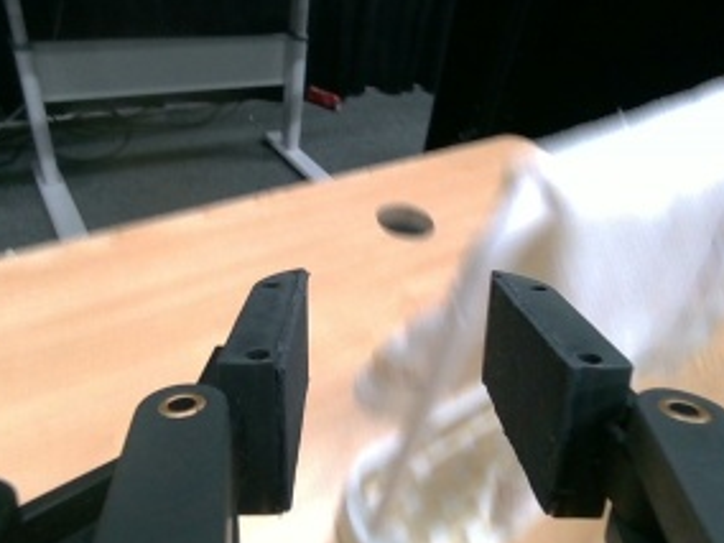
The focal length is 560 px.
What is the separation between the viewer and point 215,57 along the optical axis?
5.294 feet

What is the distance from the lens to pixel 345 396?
31.7 cm

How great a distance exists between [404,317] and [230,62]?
1.49 m

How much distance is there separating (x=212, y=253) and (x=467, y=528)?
25.2cm

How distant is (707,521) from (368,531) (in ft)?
0.65

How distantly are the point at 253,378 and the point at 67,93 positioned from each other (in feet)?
5.36

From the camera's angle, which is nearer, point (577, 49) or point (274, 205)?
point (274, 205)

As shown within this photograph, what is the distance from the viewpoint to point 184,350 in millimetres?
324

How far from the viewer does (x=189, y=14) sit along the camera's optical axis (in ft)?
5.85

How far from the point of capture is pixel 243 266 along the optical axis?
394 millimetres

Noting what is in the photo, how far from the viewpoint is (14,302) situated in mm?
332

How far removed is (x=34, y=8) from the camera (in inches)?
58.90

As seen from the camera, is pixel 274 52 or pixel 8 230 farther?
pixel 274 52

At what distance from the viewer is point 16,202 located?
1444mm

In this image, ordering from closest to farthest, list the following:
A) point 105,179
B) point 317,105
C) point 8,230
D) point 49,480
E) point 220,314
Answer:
point 49,480 → point 220,314 → point 8,230 → point 105,179 → point 317,105

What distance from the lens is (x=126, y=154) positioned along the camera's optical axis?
1.73m

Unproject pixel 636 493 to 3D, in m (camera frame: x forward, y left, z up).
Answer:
(0.066, -0.033, -0.027)

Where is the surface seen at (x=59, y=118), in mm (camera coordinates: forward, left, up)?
(1822, 1010, 510)

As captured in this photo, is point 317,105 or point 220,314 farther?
point 317,105

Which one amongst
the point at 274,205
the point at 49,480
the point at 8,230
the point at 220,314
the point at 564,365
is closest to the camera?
the point at 564,365

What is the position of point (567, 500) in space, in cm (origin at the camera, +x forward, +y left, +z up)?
(7.6, -2.8, -3.1)

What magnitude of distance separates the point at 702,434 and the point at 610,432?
0.036 ft

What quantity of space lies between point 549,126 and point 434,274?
4.089 ft
